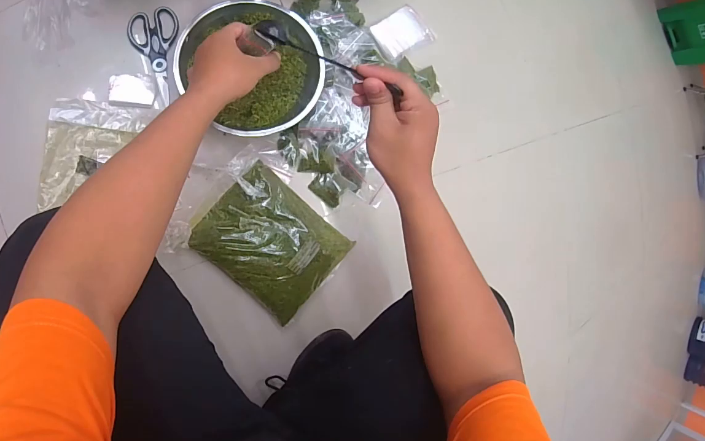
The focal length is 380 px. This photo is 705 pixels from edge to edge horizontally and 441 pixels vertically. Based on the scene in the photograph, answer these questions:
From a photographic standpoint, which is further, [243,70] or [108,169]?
[243,70]

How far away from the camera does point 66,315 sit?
0.184m

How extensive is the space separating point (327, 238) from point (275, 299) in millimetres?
129

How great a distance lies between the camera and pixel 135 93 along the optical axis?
516 millimetres

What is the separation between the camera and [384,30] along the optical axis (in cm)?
67.5

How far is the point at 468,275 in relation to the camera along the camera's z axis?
0.373 meters

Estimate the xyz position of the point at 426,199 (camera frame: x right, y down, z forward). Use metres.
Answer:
(0.074, -0.021, 0.378)

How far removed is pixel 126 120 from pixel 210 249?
25.7 centimetres

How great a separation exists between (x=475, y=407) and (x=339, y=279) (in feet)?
1.299

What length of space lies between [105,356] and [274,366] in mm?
466

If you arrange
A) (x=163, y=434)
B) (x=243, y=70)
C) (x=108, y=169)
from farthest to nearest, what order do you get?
(x=243, y=70) → (x=163, y=434) → (x=108, y=169)

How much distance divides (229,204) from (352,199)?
21.6 centimetres

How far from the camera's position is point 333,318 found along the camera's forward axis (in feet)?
2.225

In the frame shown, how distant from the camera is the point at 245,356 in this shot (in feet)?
2.007

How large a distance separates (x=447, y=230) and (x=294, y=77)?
0.368 metres

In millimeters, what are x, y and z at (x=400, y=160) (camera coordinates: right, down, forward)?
(48, -59, 369)

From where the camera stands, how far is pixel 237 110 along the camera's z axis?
55.6 centimetres

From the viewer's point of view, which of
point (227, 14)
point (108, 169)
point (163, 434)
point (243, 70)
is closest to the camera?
point (108, 169)

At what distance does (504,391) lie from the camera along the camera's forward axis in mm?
313

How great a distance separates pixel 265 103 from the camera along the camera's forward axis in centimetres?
56.8

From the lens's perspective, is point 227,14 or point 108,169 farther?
point 227,14

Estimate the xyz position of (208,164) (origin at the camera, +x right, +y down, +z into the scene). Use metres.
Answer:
(-0.222, -0.090, 0.559)
